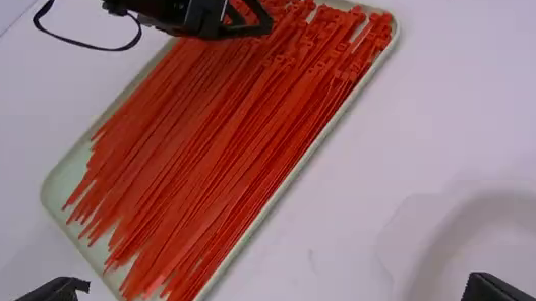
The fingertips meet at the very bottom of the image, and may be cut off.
Along the gripper's pointing direction, the pale shallow rectangular tray at pixel (57,193) lies ahead of the fingertips by thirty-two centimetres.
Measured left/right from the fingertips, the pale shallow rectangular tray at pixel (57,193) sits twenty-five centimetres left.
